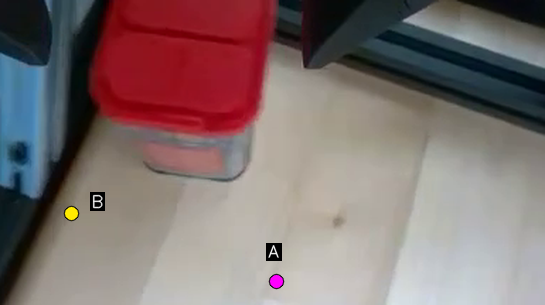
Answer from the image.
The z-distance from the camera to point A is 0.196 m.
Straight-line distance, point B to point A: 0.094 m.
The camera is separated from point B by 0.196 m.
